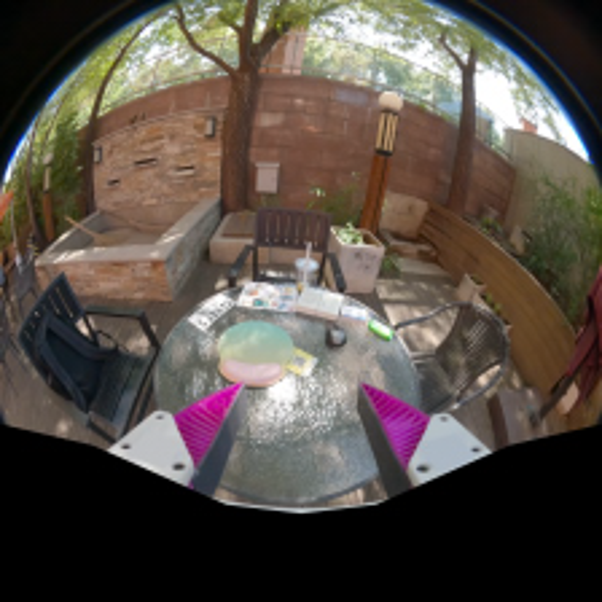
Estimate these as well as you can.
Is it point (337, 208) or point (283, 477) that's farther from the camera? Point (337, 208)
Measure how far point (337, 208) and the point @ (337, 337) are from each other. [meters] 3.04 meters
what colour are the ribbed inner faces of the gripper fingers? They're bright magenta.
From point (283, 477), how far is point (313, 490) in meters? 0.07 meters
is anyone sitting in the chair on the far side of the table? no, it's empty
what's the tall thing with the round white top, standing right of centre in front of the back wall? a lamp post
